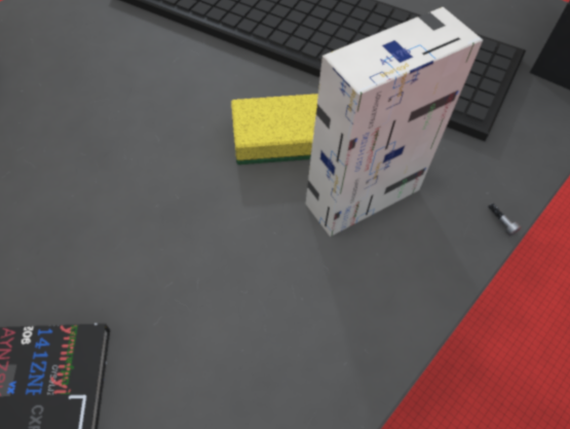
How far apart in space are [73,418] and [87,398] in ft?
0.046

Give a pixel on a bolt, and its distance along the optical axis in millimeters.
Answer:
(505, 220), 435 millimeters

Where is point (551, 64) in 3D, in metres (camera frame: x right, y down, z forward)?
(0.261, -0.147, 0.524)

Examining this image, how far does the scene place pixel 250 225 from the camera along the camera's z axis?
17.09 inches

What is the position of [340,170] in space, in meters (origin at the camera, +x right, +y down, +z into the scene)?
(0.038, -0.030, 0.360)

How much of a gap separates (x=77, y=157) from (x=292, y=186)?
0.641 feet

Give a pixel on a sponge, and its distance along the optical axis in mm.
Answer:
(273, 129), 457 mm

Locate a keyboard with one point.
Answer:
(307,26)

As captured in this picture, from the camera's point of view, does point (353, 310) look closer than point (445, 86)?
No

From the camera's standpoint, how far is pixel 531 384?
39.92 inches

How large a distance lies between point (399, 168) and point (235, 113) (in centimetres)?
15.5

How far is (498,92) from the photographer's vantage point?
508 mm

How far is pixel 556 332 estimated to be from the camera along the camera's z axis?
1072 mm

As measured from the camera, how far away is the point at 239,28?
54.4cm

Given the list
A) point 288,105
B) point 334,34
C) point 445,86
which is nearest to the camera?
point 445,86

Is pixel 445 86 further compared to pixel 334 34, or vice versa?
pixel 334 34

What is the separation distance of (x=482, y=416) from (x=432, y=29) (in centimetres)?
85.7

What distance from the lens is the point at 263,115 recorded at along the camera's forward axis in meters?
0.465

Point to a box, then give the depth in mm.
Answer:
(384, 115), 331 mm

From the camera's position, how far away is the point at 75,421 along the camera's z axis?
33.3 centimetres

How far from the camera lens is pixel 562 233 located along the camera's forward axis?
1202mm
